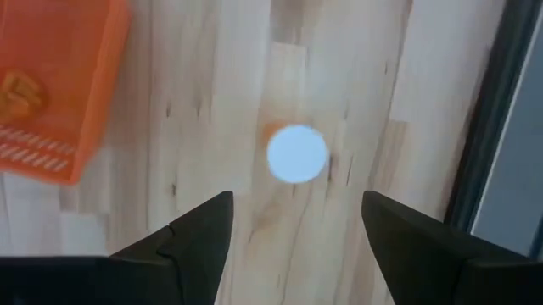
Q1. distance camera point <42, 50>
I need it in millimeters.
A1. The camera is 222 mm from point <42, 50>.

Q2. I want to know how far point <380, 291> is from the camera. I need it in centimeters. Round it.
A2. 33 cm or so.

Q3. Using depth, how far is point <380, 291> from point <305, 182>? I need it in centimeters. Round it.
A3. approx 17 cm

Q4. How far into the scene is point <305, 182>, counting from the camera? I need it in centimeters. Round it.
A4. That's 28 cm.

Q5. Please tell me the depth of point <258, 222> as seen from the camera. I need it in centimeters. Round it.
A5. The camera is 28 cm from point <258, 222>.

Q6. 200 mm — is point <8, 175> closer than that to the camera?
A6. no

